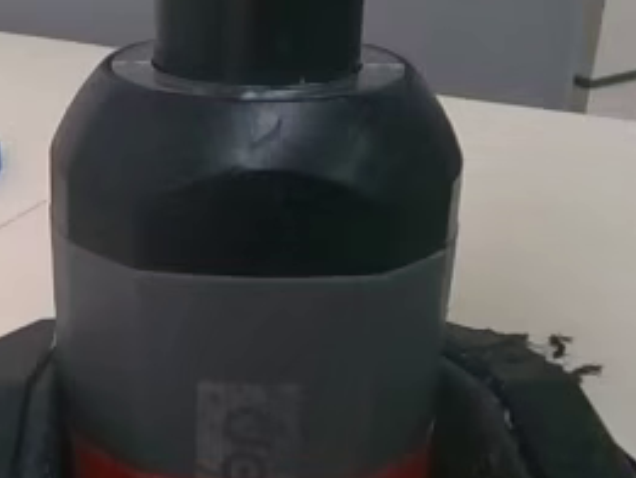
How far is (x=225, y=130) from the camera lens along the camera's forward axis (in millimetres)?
69

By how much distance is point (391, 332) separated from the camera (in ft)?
0.24

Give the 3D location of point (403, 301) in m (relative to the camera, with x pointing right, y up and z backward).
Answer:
(0.006, -0.005, -0.074)

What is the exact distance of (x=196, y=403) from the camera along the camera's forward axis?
7.2 cm

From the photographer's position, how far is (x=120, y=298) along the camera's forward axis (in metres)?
0.07

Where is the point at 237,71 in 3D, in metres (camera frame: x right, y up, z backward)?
(-0.006, 0.012, -0.072)

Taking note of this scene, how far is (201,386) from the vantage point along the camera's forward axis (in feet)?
0.23

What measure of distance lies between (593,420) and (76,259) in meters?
0.04

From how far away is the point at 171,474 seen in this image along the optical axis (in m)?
0.07

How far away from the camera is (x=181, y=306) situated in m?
0.07

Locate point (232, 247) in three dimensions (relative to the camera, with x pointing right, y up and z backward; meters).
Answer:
(-0.006, -0.001, -0.068)

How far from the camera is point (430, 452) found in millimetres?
85

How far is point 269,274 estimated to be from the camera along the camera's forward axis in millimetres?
69

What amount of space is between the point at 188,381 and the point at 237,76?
0.02 m

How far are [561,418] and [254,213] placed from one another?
0.03 meters
